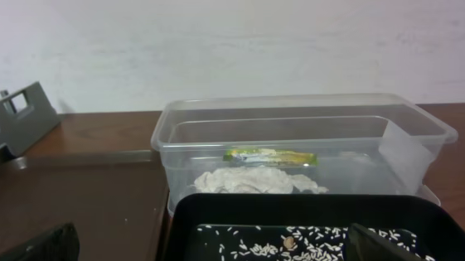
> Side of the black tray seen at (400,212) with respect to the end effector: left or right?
right
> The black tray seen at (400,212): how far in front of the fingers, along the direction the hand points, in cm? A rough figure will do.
16 cm
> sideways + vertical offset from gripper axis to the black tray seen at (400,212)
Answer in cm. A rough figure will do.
right: 21 cm; down: 11 cm
